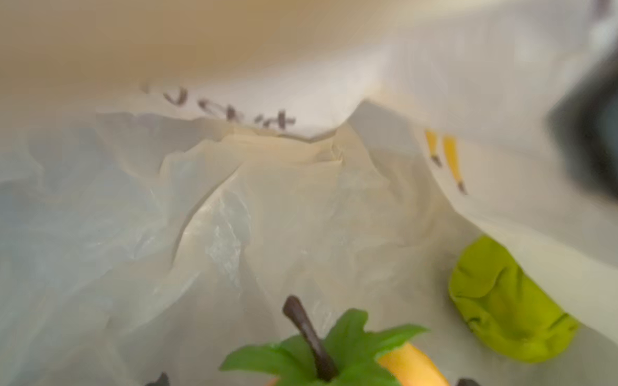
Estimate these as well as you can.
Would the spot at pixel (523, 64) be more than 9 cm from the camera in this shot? no
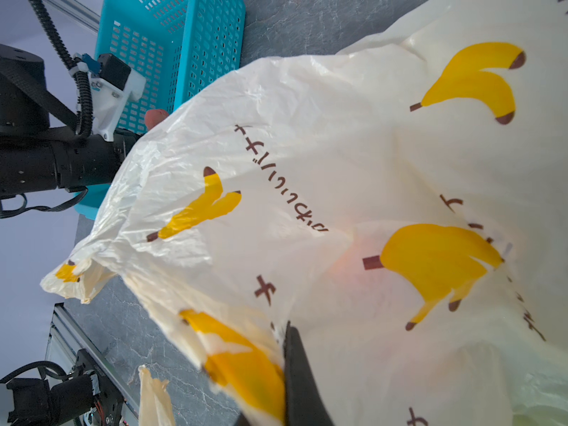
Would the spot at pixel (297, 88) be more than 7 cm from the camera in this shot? yes
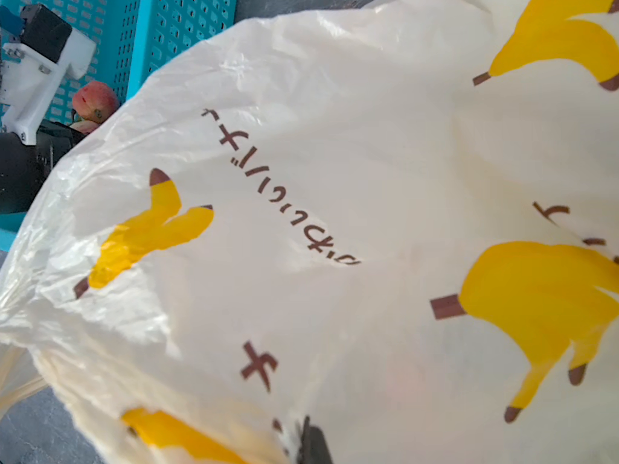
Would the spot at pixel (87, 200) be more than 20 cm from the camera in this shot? no
